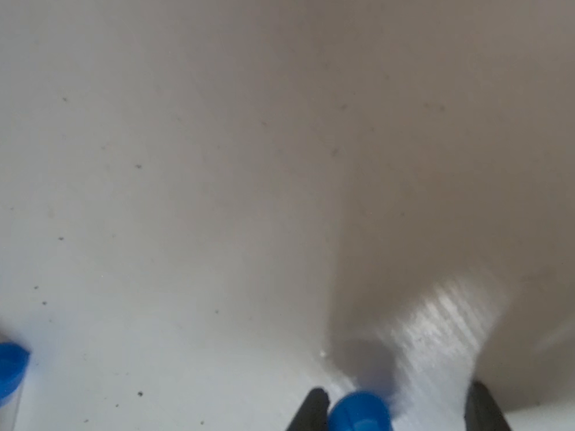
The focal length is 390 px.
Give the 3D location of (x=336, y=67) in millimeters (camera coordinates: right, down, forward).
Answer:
(10, -27, 74)

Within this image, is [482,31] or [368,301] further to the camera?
[368,301]

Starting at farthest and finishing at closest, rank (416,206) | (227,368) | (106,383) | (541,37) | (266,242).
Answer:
(106,383) > (227,368) > (266,242) > (416,206) > (541,37)

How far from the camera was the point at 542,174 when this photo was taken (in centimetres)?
6.4

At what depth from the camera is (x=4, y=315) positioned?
0.554 feet

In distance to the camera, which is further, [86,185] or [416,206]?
[86,185]

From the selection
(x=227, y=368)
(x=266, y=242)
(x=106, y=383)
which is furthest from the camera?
(x=106, y=383)

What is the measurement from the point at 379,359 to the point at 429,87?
0.067m

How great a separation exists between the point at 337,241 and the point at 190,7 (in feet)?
0.180

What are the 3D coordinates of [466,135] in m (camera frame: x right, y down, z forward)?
(0.034, -0.014, 0.068)

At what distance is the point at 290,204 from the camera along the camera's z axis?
93mm

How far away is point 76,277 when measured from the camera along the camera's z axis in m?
0.140

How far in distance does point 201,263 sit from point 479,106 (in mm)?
81

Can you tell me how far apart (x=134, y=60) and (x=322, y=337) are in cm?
7.6

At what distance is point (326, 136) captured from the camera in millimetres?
81

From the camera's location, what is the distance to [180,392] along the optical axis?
14.5 cm

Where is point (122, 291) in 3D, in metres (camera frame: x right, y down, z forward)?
(-0.046, 0.020, 0.134)

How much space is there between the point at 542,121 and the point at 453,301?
0.140 feet

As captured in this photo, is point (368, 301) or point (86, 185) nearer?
point (368, 301)

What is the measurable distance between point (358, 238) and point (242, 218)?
2.9 cm

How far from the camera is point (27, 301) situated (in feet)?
0.519

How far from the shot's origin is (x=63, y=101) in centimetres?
10.9

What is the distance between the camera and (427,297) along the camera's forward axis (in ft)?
0.285
